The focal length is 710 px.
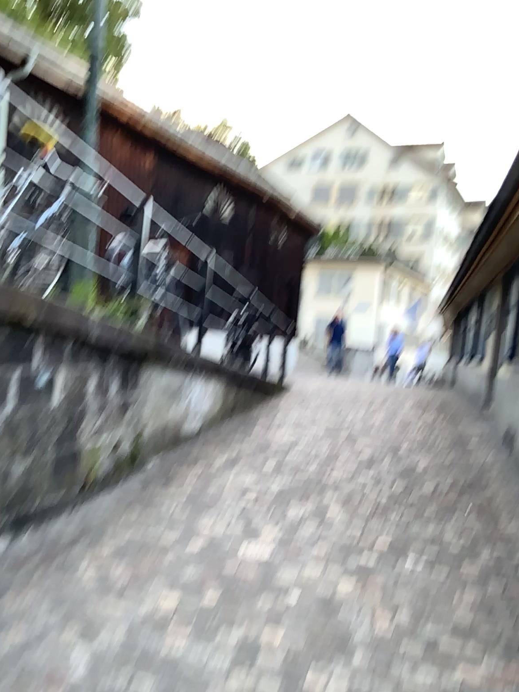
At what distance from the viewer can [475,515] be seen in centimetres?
475

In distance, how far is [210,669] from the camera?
255 centimetres

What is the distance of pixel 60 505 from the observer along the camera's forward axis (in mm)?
4122

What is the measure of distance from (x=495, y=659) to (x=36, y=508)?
243 cm

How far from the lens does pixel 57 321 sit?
3879 mm

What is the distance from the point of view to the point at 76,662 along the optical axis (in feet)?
8.17

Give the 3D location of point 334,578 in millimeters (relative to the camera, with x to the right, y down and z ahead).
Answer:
(372, 1150, 3496)

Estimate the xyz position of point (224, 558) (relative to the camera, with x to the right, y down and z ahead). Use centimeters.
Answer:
(-18, 109, 361)

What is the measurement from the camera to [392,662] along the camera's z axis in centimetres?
274

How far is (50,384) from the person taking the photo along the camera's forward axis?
12.8ft

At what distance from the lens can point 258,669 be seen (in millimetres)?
2579

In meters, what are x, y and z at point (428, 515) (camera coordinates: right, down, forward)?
(1.10, 1.10, 4.64)

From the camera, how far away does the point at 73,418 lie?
4217mm

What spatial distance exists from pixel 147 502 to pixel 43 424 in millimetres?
888
